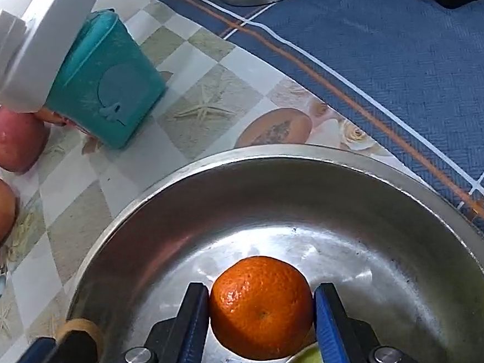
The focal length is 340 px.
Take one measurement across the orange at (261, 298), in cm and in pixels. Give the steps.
Actual size: about 3.8 cm
Edge pixels: (261, 255), (261, 361)
Size in the image = 361 - 255 = 106 px
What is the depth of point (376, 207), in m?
0.141
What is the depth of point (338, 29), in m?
0.219
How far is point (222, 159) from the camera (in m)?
0.167
